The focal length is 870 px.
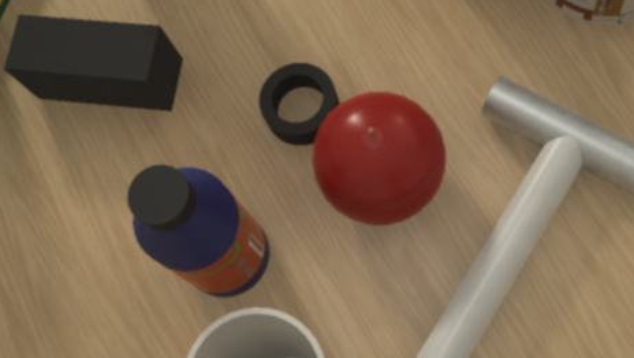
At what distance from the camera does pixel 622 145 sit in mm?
491

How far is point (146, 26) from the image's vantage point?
0.544 metres

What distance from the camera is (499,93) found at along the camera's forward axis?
51.3 cm

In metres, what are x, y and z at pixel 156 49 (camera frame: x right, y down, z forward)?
(-0.097, -0.078, 0.541)

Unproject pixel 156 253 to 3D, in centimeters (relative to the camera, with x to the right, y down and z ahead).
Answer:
(-8.1, 3.8, 44.8)

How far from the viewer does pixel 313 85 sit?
0.557 m

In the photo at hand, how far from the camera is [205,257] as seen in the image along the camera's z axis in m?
0.448

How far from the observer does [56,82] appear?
558 mm

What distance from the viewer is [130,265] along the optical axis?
546 mm

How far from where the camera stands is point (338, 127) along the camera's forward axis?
0.480 metres

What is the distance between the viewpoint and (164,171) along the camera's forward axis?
426 mm
